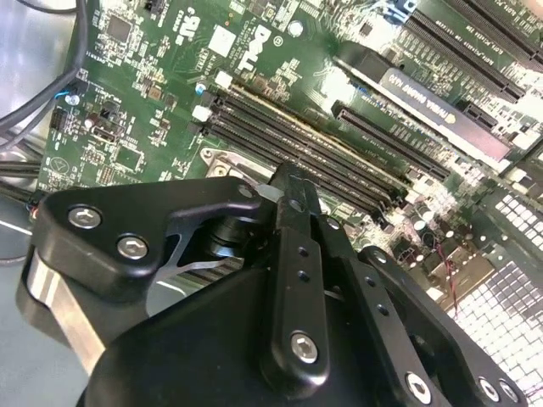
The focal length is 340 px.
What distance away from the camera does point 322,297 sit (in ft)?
0.258

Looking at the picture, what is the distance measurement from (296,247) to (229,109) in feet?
0.454

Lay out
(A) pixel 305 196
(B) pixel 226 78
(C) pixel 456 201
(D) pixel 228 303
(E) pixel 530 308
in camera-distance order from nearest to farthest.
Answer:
(D) pixel 228 303
(A) pixel 305 196
(B) pixel 226 78
(E) pixel 530 308
(C) pixel 456 201

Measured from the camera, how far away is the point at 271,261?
8.8 centimetres

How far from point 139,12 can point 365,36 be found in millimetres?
125

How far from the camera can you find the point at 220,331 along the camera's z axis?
0.066 metres

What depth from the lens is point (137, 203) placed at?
0.081 m

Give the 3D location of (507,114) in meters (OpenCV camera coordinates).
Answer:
(0.152, -0.056, 0.213)

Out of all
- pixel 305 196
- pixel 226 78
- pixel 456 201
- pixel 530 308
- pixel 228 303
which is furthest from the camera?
pixel 456 201

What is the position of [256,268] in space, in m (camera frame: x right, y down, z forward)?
(-0.003, 0.017, 0.089)

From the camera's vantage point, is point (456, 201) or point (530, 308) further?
point (456, 201)

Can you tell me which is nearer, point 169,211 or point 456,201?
point 169,211

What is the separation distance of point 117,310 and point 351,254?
0.072m

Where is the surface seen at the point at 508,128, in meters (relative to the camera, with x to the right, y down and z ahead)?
(0.156, -0.048, 0.217)

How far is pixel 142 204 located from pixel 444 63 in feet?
0.635

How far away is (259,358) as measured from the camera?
0.207 feet

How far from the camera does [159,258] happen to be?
0.071m

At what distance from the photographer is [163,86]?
0.202 metres

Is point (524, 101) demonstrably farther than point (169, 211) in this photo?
Yes

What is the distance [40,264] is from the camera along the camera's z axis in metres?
0.069

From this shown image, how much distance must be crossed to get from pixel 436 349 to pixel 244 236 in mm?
64

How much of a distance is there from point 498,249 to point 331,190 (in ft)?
0.413

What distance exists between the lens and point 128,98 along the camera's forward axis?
206 mm
